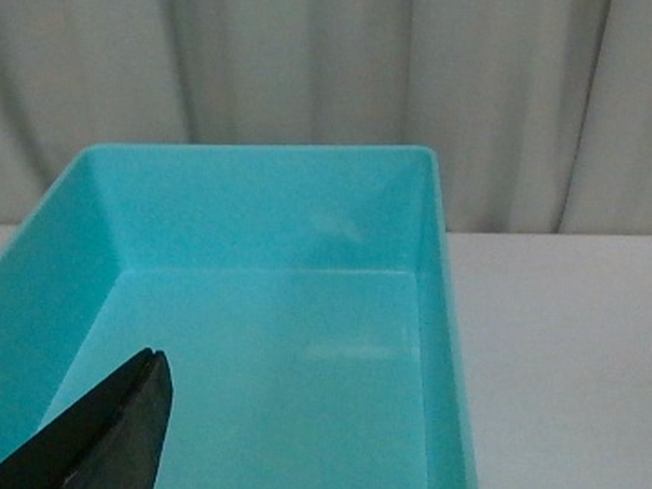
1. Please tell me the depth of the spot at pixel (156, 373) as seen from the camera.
9.9cm
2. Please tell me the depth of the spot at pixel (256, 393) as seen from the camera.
44.2cm
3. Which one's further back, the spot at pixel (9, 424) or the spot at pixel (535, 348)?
the spot at pixel (535, 348)
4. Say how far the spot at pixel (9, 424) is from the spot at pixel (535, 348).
31.2cm
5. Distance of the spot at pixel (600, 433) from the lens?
40.9cm
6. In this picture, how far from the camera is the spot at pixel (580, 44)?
47.5cm
